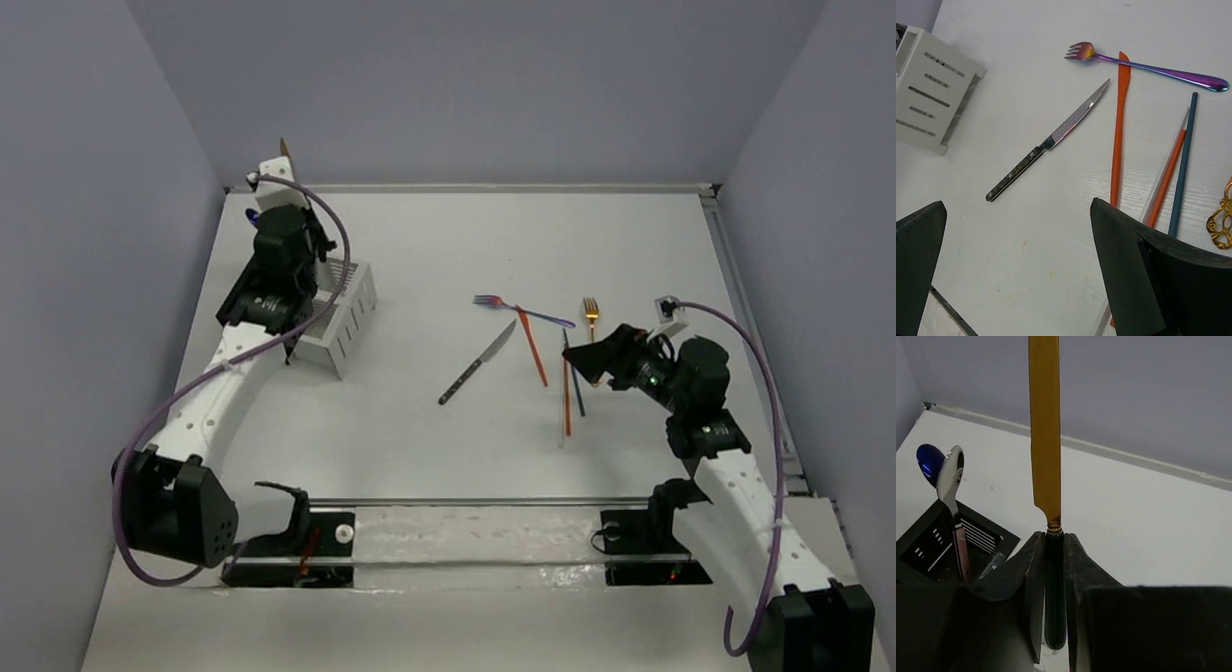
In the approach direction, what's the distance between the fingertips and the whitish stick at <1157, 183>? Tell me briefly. The whitish stick at <1157, 183> is 70 mm ahead.
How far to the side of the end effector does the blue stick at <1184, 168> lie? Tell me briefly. Close to 141 mm to the right.
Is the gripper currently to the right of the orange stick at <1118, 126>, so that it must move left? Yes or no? no
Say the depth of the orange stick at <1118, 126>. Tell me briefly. 292 mm, roughly.
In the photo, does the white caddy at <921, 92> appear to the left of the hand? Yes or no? yes
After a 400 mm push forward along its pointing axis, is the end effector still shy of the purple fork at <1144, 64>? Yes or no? no
